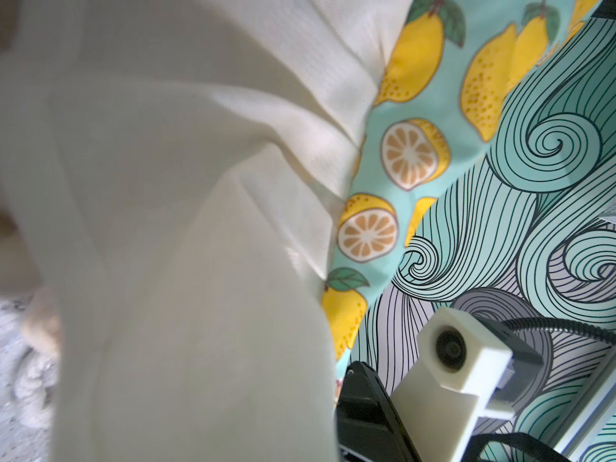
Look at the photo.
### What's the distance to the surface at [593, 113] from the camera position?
43.4cm

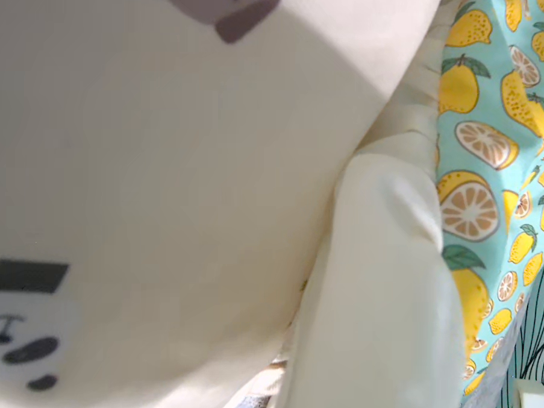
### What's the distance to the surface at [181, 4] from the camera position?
7.5cm

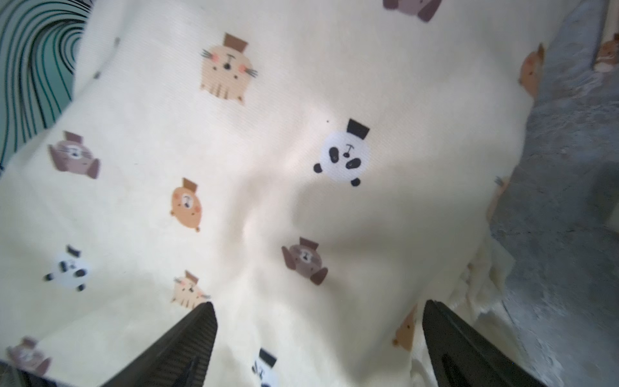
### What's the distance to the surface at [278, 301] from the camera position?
13.4cm

